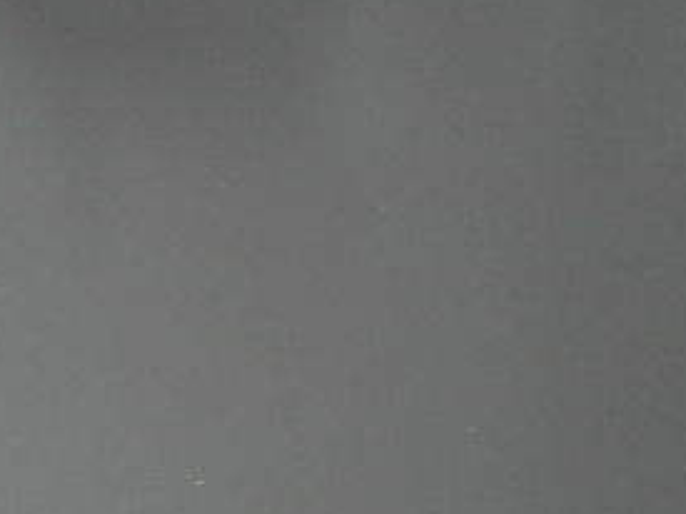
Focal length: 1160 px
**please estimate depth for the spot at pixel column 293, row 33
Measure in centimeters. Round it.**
Around 37 cm.

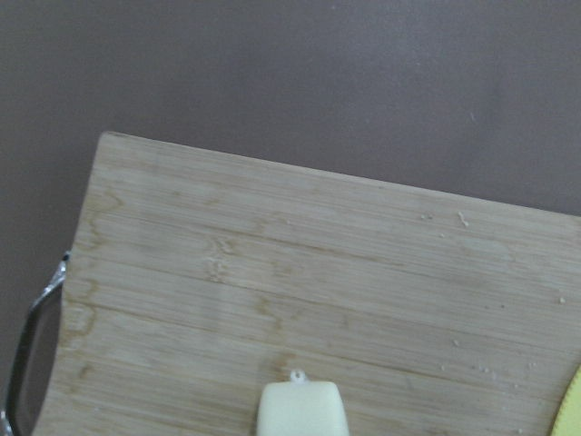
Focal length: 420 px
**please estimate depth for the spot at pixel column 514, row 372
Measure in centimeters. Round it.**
Around 20 cm.

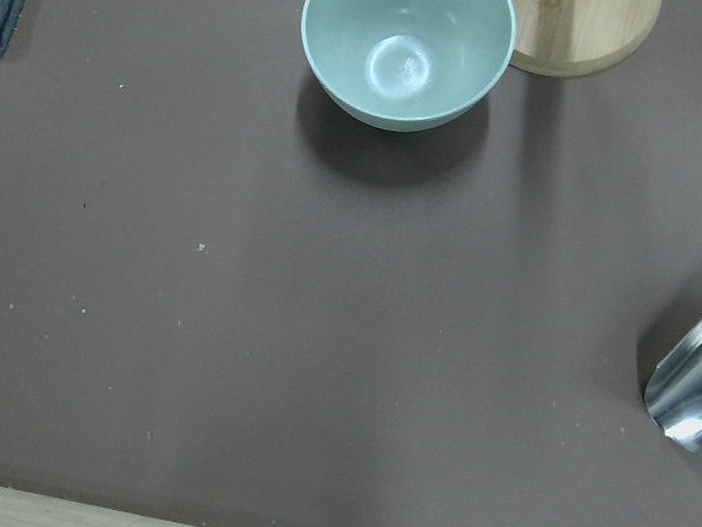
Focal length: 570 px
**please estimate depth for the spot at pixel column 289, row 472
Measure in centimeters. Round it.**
Around 36 cm.

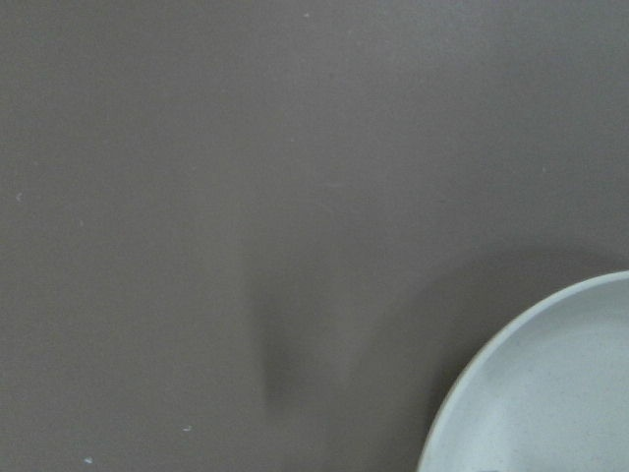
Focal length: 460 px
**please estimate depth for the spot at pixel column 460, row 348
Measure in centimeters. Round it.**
Around 20 cm.

